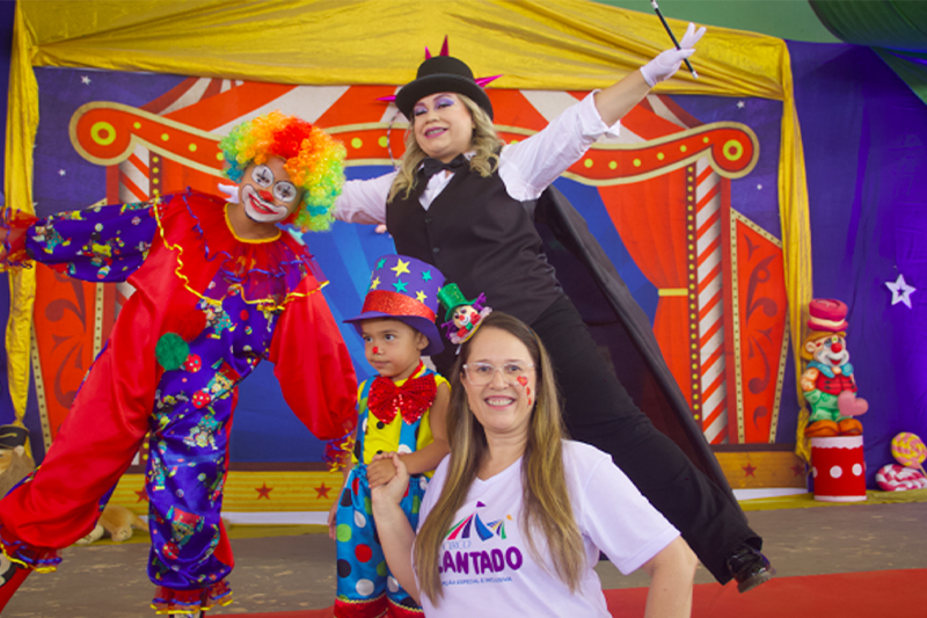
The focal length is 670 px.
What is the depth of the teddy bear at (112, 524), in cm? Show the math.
Edges: (82, 537), (147, 531)
Physical span ≈ 32.4 cm
Span in the image = √((147 - 82)² + (537 - 531)²) = 65 px
Distance = focal length × physical span / span in the image = 670 × 32.4 / 65 = 334.0 cm
